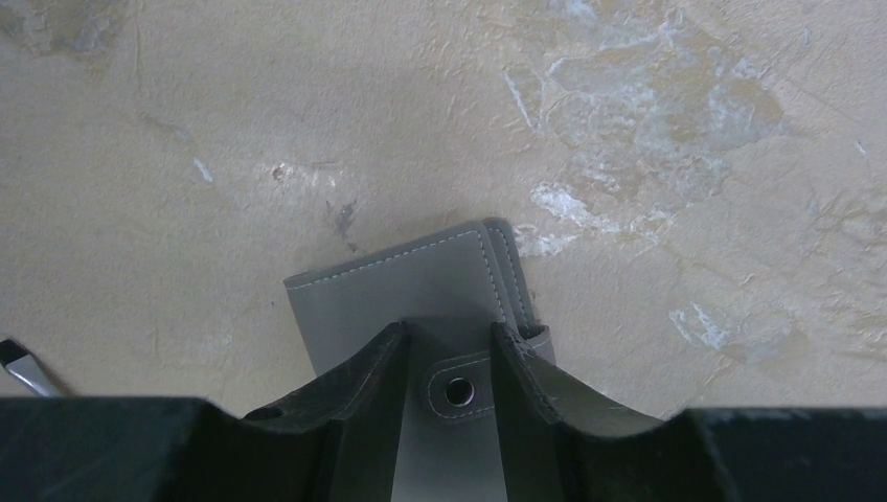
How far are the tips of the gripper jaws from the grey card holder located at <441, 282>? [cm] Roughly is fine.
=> 2
